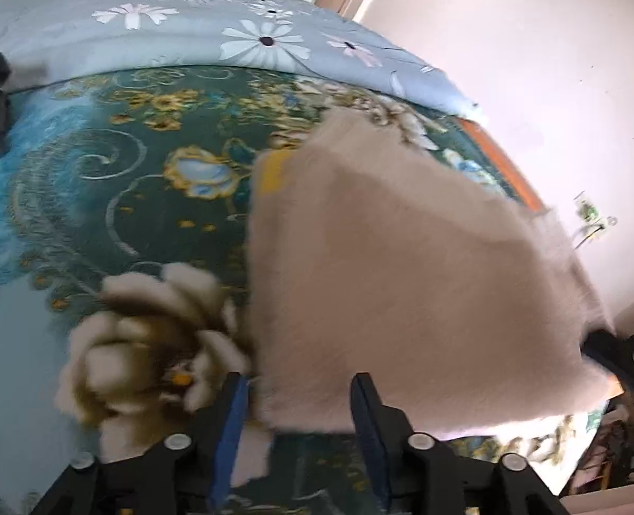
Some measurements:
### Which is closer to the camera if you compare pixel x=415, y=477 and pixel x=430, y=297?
pixel x=415, y=477

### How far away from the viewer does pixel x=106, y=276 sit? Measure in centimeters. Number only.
19.5

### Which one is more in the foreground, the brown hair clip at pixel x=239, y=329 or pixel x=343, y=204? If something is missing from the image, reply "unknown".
unknown

